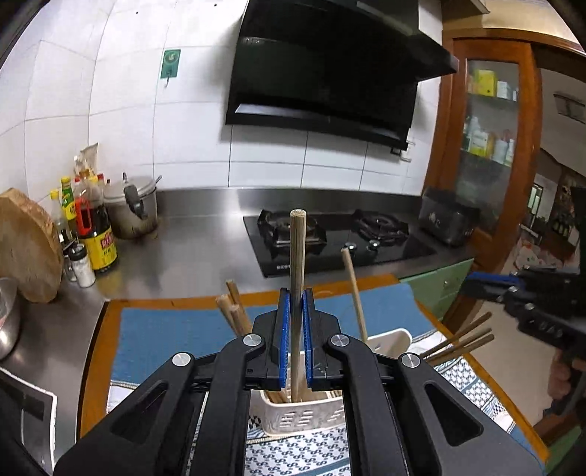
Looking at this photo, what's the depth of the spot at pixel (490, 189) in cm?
about 87.5 centimetres

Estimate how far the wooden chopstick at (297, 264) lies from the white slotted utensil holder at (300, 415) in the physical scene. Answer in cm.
about 19.5 centimetres

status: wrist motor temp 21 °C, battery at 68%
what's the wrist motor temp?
the wrist motor is at 21 °c.

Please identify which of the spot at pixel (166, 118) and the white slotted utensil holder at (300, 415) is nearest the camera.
the white slotted utensil holder at (300, 415)

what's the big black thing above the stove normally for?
pulling away smoke and steam

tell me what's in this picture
a kitchen counter with a stove, a pot, some bottles and a white container, with a gripper in front lined up with an upright wooden stick.

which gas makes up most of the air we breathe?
nitrogen

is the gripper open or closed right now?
nearly closed

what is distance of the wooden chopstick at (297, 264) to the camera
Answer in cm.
about 10.9 centimetres

